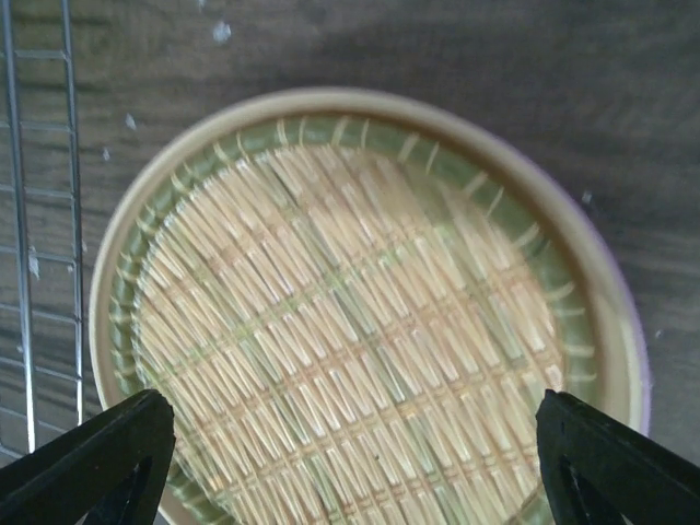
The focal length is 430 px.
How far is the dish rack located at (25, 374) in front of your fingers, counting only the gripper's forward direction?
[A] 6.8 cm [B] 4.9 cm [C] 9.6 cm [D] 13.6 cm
[D] 13.6 cm
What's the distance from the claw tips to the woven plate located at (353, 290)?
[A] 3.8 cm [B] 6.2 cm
[B] 6.2 cm
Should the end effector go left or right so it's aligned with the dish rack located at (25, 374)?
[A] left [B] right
[A] left
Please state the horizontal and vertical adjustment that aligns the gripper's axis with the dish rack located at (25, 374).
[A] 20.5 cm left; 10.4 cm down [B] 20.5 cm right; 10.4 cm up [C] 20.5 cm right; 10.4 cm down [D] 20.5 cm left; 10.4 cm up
[A] 20.5 cm left; 10.4 cm down
